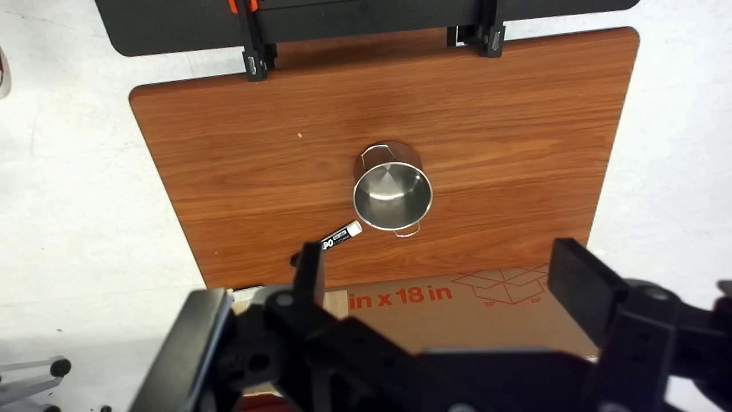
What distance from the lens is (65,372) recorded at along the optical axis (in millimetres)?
1799

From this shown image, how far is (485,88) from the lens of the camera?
49.6 cm

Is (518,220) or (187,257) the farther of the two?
(187,257)

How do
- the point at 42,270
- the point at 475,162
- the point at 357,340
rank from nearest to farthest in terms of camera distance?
the point at 357,340, the point at 475,162, the point at 42,270

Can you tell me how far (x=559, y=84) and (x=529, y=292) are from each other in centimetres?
29.6

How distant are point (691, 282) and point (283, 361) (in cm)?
215.3

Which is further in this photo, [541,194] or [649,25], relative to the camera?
[649,25]

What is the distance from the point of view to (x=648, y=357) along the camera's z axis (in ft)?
0.279

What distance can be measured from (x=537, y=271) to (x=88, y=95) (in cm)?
127.9

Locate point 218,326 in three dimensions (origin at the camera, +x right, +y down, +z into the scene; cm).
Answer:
(-3.6, 2.9, 10.1)

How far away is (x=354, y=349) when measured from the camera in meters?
0.087

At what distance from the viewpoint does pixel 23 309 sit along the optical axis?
165.4cm

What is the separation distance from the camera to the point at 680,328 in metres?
0.107

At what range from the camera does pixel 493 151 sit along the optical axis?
543 millimetres

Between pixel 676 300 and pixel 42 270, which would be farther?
pixel 42 270

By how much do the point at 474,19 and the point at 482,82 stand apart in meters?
0.069

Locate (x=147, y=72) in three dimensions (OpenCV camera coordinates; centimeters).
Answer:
(-61.9, -38.1, 118.8)

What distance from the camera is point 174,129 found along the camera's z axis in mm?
506

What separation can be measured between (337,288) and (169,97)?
358 millimetres

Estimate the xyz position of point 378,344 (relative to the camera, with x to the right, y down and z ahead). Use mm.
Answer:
(3, 29, 89)

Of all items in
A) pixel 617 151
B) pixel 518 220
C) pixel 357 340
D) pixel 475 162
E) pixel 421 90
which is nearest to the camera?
pixel 357 340

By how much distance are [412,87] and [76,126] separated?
120.6 cm

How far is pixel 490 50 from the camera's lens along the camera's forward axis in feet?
1.524
